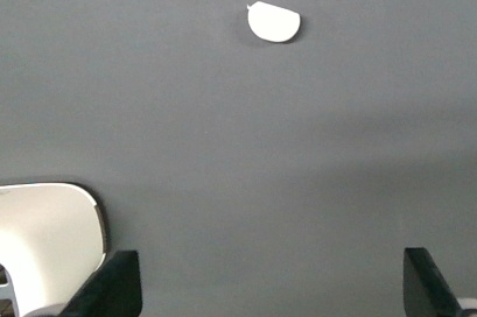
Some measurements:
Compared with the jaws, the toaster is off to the left.
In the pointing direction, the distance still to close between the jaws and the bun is 0.39 meters.
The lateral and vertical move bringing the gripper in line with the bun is 0.02 meters to the left and 0.13 meters up.
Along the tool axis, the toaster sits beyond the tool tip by 0.28 meters.
